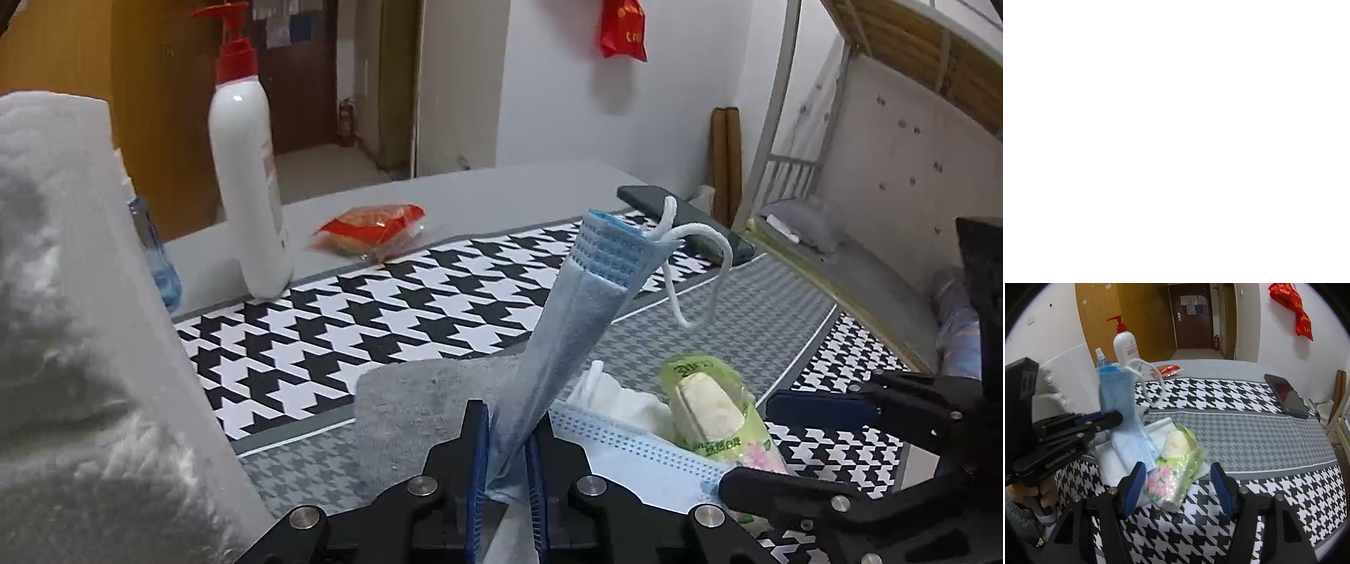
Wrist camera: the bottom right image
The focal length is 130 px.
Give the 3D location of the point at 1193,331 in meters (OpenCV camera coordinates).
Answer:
(0.405, -2.622, 2.802)

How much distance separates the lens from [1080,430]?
0.347 feet

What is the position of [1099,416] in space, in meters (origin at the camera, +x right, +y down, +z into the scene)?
(-0.092, -0.015, 0.135)

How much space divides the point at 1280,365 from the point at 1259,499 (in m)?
1.409

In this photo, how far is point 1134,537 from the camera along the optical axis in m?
0.101

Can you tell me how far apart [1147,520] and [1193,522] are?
0.049 meters

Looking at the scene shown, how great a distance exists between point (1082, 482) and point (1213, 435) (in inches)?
8.23

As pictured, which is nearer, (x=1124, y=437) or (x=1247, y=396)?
(x=1124, y=437)

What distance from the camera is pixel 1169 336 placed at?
2.448 meters

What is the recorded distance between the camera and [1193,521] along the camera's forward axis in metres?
0.110

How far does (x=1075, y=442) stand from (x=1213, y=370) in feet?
1.152

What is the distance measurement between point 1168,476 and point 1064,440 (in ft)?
0.338

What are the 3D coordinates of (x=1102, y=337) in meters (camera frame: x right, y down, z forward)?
(-0.840, -1.029, 1.026)

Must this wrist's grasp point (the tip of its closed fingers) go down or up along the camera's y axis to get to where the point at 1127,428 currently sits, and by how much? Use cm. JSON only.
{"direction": "up", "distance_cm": 3.8}

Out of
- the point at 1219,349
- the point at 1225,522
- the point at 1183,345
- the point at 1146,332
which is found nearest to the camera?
the point at 1225,522

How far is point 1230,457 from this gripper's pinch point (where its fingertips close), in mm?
71

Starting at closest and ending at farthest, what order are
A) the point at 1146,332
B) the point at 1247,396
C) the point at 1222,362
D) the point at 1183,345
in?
1. the point at 1247,396
2. the point at 1222,362
3. the point at 1146,332
4. the point at 1183,345

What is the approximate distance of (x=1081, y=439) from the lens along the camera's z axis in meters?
0.094

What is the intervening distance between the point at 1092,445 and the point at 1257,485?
9.52 inches

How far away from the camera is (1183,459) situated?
4.98 inches

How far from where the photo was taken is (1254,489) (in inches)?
4.75

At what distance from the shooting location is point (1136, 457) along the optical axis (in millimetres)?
138

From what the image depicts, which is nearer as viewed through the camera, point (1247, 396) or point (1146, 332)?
point (1247, 396)

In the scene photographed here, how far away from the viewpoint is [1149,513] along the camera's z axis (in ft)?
0.394

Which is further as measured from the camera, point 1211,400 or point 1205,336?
point 1205,336

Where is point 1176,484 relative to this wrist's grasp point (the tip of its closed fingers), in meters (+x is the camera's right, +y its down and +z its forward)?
(-0.002, 0.013, -0.016)

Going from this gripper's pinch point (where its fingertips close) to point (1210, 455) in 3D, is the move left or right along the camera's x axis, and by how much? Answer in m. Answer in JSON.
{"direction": "right", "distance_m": 0.041}
